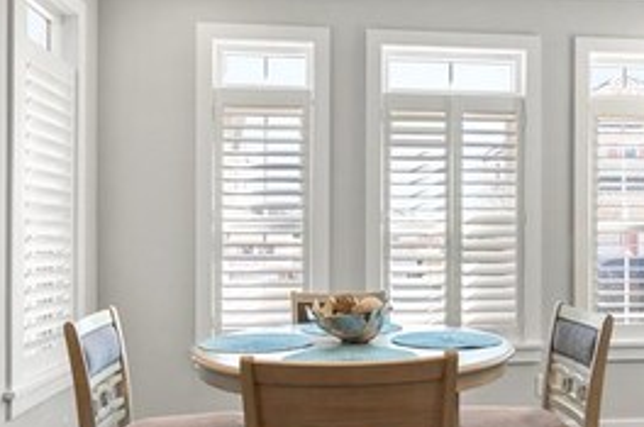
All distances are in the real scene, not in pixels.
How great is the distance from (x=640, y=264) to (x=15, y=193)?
3.26 metres

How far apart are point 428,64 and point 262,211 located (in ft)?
4.12

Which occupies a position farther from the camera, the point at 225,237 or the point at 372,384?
the point at 225,237

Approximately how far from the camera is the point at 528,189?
4.08 meters

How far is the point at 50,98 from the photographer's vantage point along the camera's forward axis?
356 cm

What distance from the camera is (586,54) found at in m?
4.14

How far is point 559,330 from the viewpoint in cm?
260

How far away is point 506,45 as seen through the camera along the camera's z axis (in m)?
4.14

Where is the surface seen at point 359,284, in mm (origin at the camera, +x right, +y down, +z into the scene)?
(225, 396, 4074)

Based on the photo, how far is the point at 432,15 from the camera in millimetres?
4165

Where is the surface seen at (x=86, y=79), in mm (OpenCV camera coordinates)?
(-1176, -677, 3951)

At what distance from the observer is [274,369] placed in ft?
5.11

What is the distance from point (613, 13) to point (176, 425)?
3360 millimetres

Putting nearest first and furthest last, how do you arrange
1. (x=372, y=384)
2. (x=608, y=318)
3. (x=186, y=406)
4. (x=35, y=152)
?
(x=372, y=384) < (x=608, y=318) < (x=35, y=152) < (x=186, y=406)

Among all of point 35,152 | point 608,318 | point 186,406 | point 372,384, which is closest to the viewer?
point 372,384

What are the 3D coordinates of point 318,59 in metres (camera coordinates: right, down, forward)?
(0.00, -0.84, 4.12)

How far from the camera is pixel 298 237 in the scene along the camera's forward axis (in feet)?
13.5

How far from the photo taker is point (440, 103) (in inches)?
162

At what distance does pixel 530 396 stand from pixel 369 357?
2.36 m

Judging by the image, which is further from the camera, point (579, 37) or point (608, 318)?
point (579, 37)

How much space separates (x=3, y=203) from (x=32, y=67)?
0.66 meters

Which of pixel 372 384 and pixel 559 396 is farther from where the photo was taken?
pixel 559 396

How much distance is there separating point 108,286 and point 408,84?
6.52 feet
